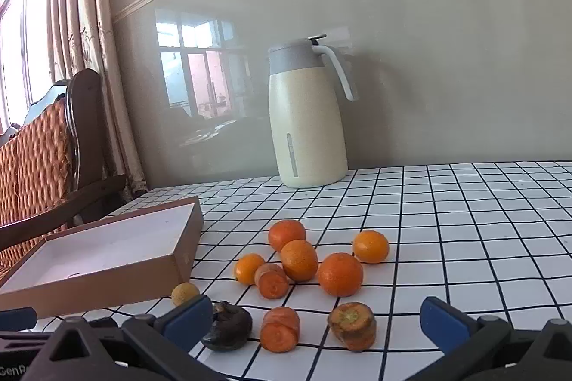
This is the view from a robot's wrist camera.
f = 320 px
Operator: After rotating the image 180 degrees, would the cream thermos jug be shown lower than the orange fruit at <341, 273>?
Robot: yes
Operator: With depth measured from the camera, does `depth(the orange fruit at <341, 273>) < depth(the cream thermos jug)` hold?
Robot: yes
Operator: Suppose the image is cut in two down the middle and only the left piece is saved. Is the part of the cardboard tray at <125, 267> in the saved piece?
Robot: yes
